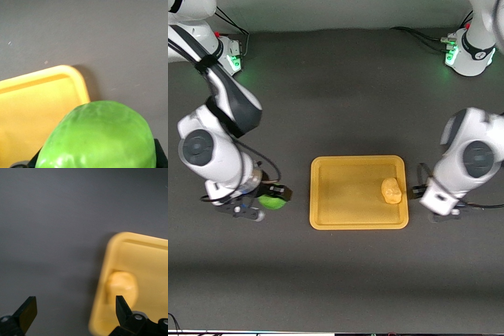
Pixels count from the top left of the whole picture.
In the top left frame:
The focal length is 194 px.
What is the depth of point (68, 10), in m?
0.330
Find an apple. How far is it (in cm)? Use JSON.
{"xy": [97, 152], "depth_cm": 10.0}
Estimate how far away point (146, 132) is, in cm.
12.8
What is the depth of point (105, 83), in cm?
34.0
